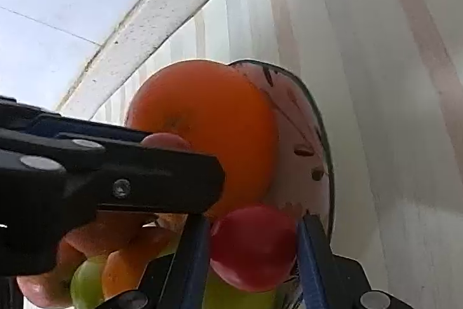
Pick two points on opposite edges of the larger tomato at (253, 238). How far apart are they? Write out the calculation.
True size ≈ 3.0 cm
Endpoints: (253, 205), (253, 292)
Size in the image = 292 − 205 = 87 px
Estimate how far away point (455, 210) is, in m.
0.137
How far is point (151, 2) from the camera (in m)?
0.327
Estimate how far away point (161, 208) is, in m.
0.105
